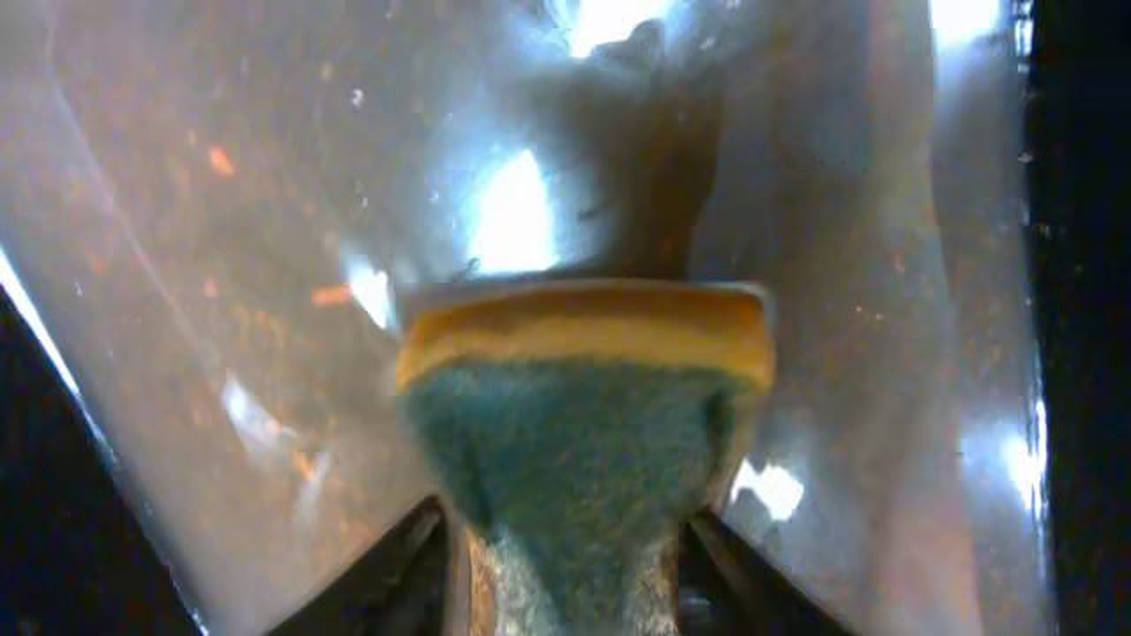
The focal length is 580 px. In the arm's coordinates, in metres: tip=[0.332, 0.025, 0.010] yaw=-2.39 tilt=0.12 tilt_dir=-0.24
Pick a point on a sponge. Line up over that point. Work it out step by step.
Sponge: pixel (584, 424)
Spot straight below the gripper: (559, 526)
Error right in the picture ~ 0.004 m
Error up in the picture ~ 0.023 m
Picture right, in the arm's axes = (cos(yaw), sin(yaw)) = (cos(-2.39), sin(-2.39)) = (-0.731, -0.683)
Picture up, in the arm's axes = (-sin(yaw), cos(yaw)) = (0.683, -0.731)
Move = error right * picture right + error up * picture up = 0.004 * (-0.731, -0.683) + 0.023 * (0.683, -0.731) = (0.013, -0.020) m
Target = tip + move = (0.332, 0.025) + (0.013, -0.020) = (0.345, 0.005) m
Length of the move = sqrt(0.013**2 + (-0.020)**2) = 0.024 m
Lined up to begin with (within 0.02 m)? 0.024 >= 0.02, so no
